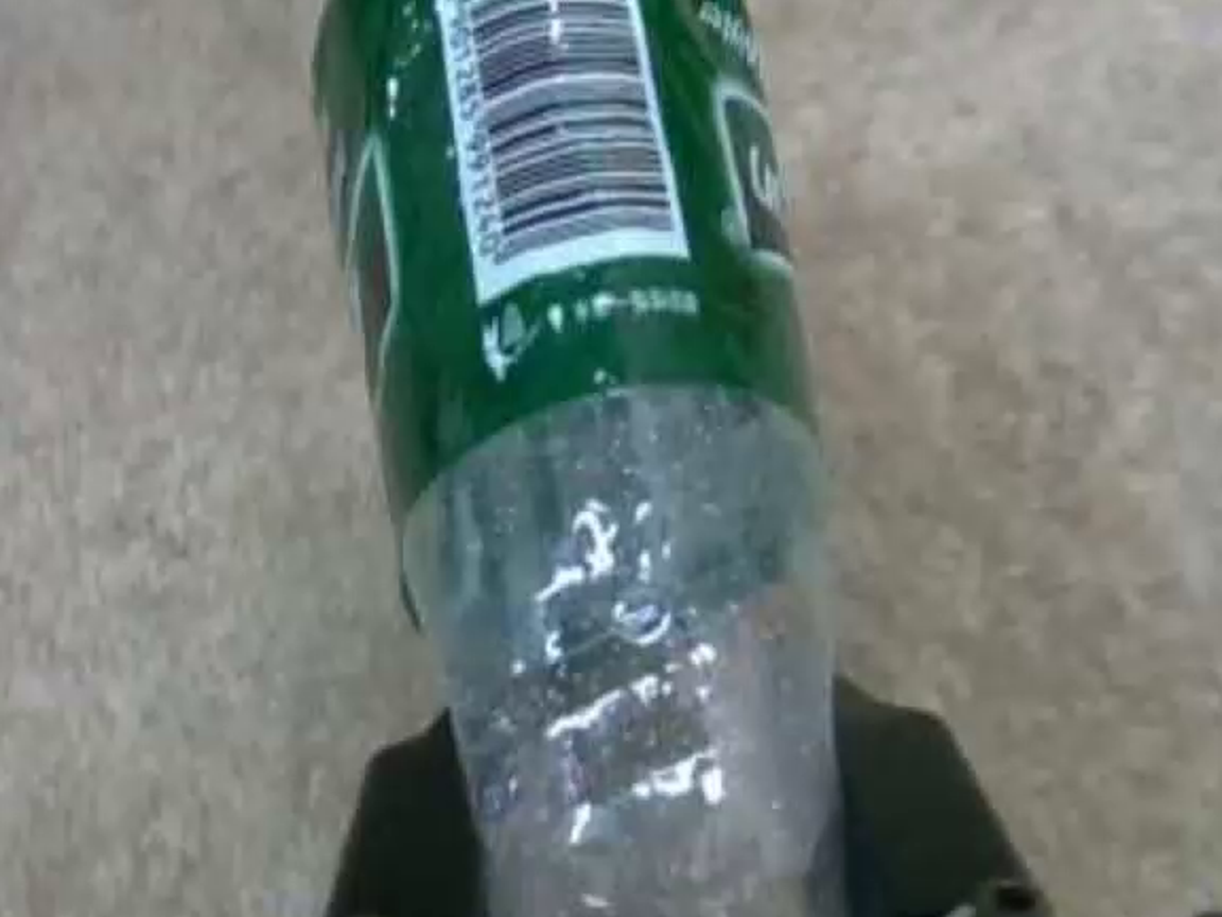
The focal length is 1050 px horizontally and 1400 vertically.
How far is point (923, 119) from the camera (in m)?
0.19
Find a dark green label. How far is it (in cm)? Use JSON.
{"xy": [559, 200], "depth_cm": 10.0}
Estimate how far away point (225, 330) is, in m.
0.18
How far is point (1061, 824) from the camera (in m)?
0.14
